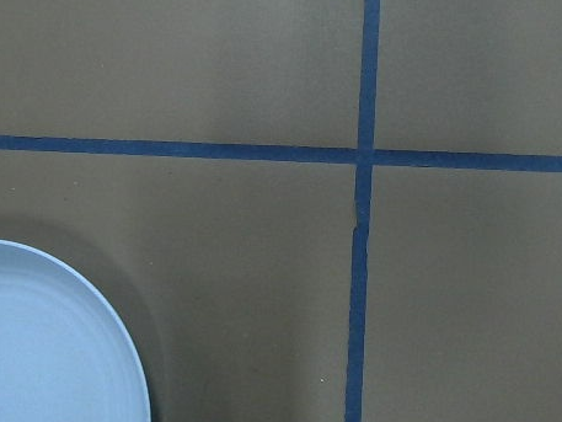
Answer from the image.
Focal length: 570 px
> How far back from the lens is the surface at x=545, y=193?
14.2 inches
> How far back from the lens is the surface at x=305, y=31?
14.7 inches
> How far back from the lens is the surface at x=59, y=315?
15.0 inches
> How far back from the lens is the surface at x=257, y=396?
14.7 inches
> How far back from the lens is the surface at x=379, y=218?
14.5 inches
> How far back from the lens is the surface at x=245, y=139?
14.8 inches
